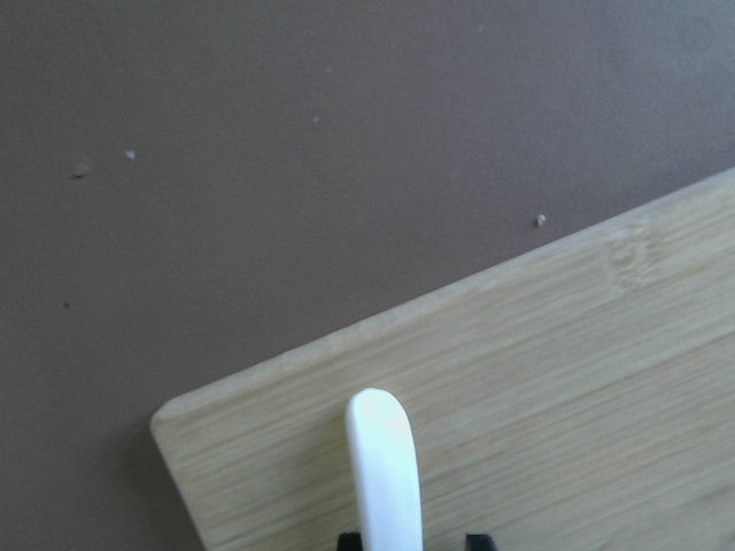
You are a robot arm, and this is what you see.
Between the spot at pixel 324,240 and the spot at pixel 403,458, what's closest to the camera? the spot at pixel 403,458
I'd like the distance from the camera to the spot at pixel 469,226. I need it in cm. 16.4 cm
the camera and the spot at pixel 1,242 more than 28 cm apart? no
